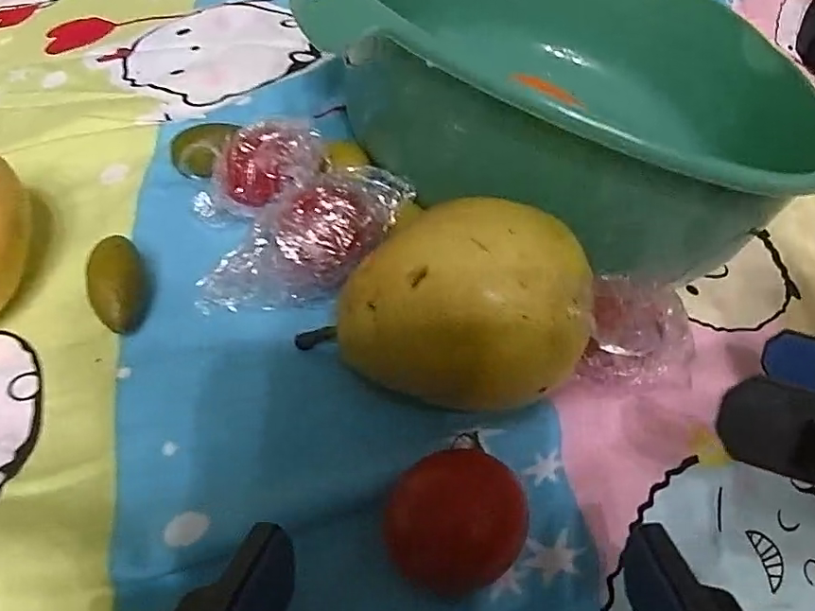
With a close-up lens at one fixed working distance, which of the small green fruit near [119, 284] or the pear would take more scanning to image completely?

the pear

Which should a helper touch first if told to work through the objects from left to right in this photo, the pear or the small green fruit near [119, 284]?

the small green fruit

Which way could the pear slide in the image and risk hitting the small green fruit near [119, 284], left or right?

left

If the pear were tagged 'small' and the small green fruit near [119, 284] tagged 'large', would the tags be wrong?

yes

